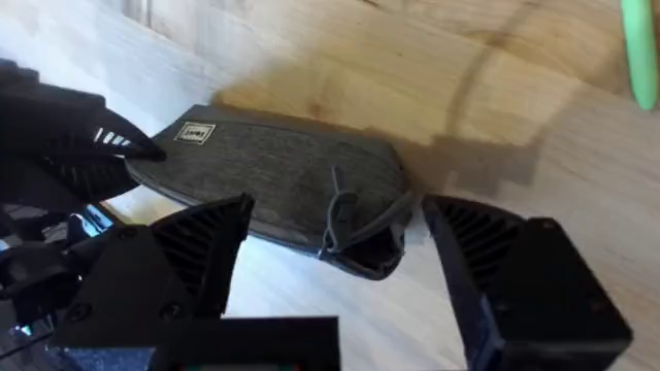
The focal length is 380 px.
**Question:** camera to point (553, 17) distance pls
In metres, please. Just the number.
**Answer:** 0.200

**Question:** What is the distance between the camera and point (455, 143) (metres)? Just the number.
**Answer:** 0.249

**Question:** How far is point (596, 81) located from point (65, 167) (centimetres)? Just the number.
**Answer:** 35.3

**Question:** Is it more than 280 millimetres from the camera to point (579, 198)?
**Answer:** No.

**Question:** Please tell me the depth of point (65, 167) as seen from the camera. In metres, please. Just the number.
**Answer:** 0.283

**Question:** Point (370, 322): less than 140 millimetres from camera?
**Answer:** No.

